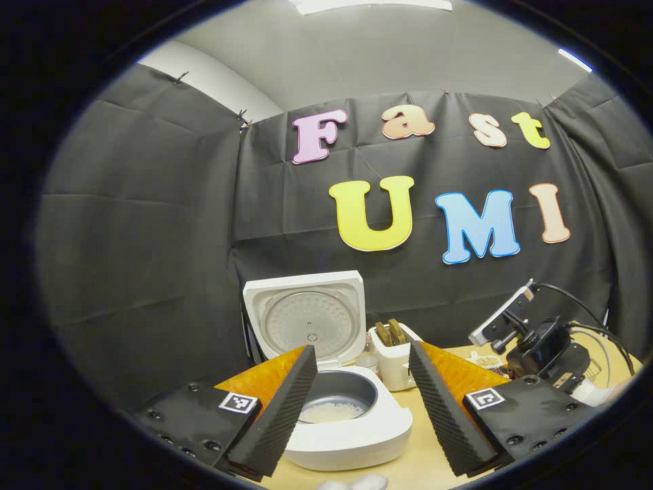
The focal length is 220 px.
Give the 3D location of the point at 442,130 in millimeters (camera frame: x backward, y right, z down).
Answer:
(-773, 515, -617)

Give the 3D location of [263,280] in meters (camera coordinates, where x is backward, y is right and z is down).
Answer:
(-0.442, -0.135, 0.085)

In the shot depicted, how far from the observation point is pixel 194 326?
2.381 feet

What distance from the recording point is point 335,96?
2.05 m

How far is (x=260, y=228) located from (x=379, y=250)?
56.0 centimetres

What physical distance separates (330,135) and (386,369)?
111.4cm

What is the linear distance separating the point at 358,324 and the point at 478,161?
2.968 ft

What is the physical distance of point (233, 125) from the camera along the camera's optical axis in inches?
40.50

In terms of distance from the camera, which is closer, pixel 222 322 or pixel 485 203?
pixel 485 203

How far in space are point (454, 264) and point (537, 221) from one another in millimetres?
499

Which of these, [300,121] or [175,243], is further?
[300,121]

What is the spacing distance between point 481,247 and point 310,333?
0.73 meters

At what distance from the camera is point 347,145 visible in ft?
3.04

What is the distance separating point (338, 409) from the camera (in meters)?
0.39

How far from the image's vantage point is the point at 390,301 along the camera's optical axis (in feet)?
2.68

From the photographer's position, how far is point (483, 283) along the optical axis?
705 mm

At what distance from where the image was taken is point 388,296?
2.694 ft

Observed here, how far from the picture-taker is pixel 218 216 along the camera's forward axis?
94.6 centimetres

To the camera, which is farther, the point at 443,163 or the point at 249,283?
the point at 443,163

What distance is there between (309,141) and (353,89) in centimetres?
171.6

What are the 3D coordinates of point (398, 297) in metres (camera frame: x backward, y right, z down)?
(-0.810, 0.283, 0.241)
